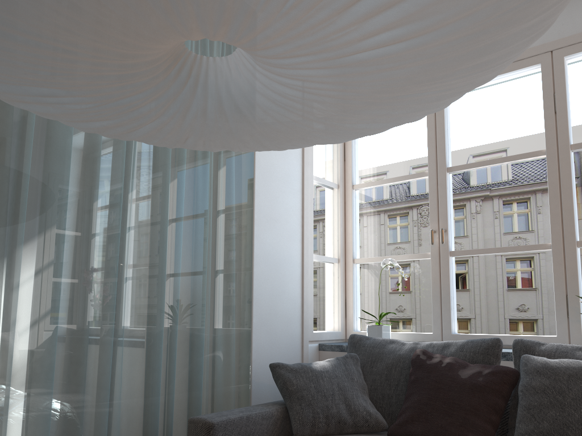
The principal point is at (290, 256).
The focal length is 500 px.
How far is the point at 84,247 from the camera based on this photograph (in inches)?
80.0

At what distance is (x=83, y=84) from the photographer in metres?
1.04

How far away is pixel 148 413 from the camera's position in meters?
2.21

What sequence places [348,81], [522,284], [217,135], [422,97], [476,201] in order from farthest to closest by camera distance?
[476,201] > [522,284] > [217,135] > [422,97] > [348,81]

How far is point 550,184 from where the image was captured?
2762 mm

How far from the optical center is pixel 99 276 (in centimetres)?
207

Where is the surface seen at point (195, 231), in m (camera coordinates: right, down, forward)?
(-0.47, -0.12, 2.49)

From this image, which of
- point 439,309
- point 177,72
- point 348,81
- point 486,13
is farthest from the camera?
point 439,309

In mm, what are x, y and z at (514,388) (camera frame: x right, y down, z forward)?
(972, 575, 2184)

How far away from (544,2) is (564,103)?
2184 mm

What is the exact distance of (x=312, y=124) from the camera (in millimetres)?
1253

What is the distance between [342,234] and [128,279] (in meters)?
1.75

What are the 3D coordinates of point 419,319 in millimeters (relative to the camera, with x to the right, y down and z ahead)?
(15802, 7918, 61967)

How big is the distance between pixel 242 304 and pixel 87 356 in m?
0.91

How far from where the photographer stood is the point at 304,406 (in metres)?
2.29

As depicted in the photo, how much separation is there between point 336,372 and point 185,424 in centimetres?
76

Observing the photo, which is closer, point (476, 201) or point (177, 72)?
point (177, 72)

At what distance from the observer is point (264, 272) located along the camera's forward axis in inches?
113

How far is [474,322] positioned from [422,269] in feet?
29.4

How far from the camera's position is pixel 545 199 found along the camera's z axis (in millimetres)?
54047

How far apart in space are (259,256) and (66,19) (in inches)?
81.8

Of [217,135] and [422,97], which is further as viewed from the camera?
[217,135]

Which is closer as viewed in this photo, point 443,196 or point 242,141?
point 242,141
